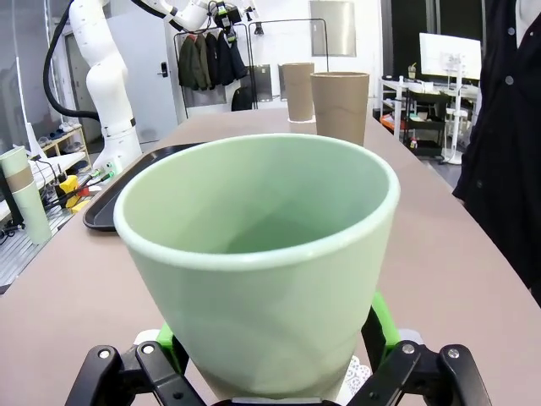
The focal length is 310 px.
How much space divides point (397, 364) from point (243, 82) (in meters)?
4.158

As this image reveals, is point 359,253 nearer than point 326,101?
Yes

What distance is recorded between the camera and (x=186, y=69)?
3.571 m

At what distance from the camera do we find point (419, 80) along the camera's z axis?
105.98 inches

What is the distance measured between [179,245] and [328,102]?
346 millimetres

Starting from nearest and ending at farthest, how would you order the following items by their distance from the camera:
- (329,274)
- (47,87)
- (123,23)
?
(329,274) < (47,87) < (123,23)

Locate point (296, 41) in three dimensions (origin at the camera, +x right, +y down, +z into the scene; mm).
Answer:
(321, -2217, 3552)

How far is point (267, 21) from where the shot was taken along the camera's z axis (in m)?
3.449

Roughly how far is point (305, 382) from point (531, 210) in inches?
19.32

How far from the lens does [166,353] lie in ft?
0.304

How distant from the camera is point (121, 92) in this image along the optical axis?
0.784 m

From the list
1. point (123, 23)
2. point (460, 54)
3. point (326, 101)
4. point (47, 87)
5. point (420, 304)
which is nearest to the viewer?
point (420, 304)

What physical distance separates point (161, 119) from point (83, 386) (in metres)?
4.427

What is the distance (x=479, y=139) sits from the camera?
47.2 cm

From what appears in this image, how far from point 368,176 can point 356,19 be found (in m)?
4.301

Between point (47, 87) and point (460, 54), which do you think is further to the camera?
point (460, 54)

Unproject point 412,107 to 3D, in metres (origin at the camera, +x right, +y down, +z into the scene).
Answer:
(1.389, -1.022, 2.661)

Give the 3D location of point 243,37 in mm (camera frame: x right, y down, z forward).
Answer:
(-361, -2261, 3510)

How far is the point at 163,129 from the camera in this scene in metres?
4.077

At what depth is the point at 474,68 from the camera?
2.308 m

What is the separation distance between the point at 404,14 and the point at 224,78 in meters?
2.664

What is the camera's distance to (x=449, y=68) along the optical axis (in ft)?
7.779

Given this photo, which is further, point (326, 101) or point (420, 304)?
point (326, 101)
